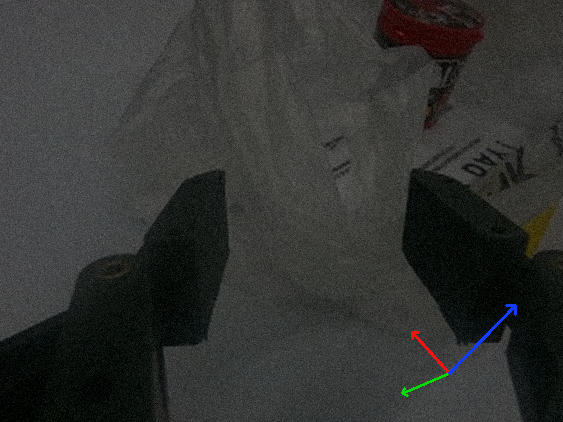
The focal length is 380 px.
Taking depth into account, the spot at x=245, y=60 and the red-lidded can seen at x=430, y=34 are 12.5 cm apart.
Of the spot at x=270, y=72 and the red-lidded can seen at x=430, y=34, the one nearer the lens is the spot at x=270, y=72.
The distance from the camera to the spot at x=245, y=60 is 15.5 cm.
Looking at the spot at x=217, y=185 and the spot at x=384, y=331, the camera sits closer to the spot at x=217, y=185.
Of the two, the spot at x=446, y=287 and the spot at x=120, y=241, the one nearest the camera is the spot at x=446, y=287.
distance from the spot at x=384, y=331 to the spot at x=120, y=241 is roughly 12.9 cm
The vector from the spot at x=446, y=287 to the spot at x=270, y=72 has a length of 10.8 cm.
